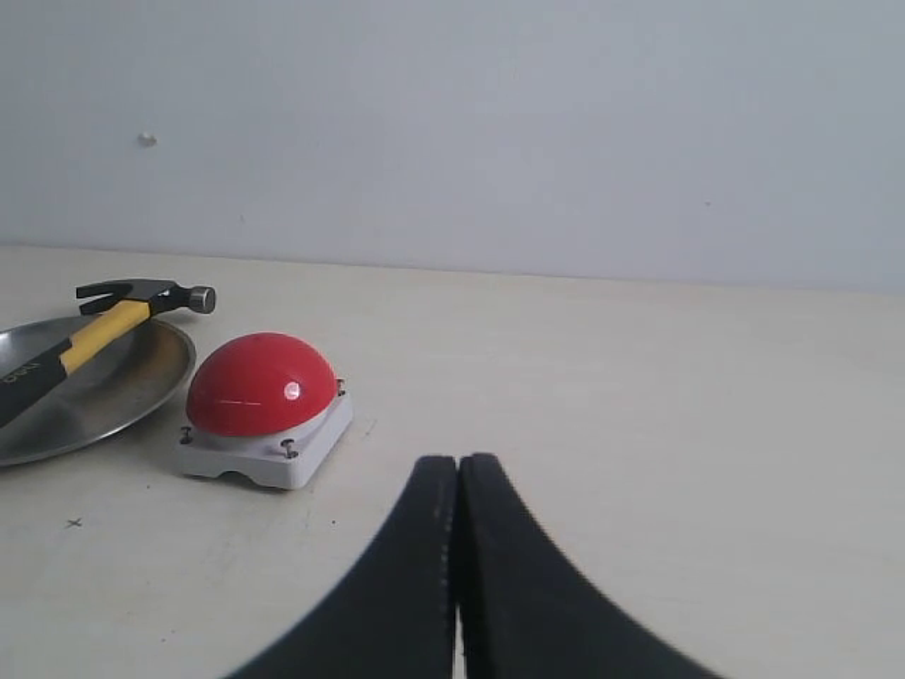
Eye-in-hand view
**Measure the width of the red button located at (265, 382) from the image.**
About 8.9 centimetres.

